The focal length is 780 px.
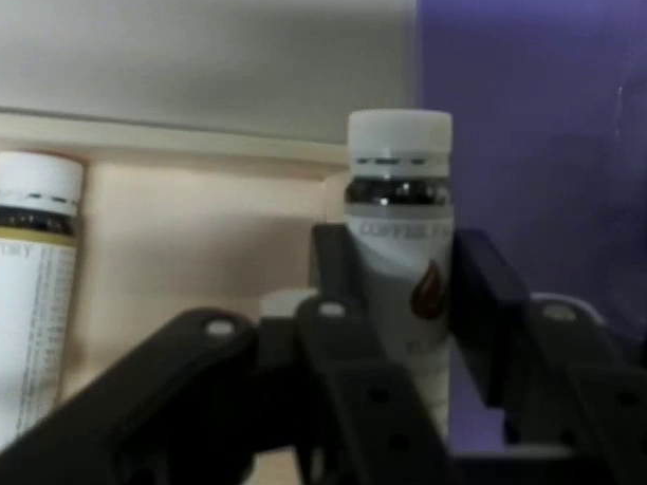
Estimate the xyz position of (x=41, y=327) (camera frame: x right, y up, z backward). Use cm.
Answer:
(-6.9, -2.1, -18.8)

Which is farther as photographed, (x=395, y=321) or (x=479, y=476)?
(x=395, y=321)

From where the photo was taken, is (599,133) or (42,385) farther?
(599,133)

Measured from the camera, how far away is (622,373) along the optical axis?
0.11 meters

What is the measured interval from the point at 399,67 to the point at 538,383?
152 mm

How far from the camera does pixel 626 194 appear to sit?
0.926ft

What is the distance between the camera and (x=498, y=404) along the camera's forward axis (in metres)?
0.15

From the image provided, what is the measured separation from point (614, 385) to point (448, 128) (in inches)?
2.99

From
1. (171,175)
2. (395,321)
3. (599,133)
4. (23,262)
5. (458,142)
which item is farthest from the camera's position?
(599,133)

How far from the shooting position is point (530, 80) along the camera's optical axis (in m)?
0.27

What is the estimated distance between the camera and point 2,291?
0.603 ft

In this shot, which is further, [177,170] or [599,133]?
[599,133]

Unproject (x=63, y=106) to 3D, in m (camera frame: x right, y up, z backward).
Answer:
(-0.072, 0.038, -0.209)

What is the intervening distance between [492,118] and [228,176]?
0.308 feet

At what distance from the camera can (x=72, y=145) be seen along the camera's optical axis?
0.20 metres

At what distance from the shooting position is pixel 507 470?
3.85 inches

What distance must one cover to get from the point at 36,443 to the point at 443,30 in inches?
7.99

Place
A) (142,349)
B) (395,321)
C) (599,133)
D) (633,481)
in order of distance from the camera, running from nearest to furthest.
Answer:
(633,481)
(142,349)
(395,321)
(599,133)

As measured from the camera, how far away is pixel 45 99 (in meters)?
0.21

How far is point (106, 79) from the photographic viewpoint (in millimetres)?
214

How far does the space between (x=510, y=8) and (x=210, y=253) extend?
0.13m

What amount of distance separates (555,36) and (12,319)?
0.20 meters

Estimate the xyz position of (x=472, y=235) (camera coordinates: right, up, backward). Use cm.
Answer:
(3.1, 0.2, -16.7)
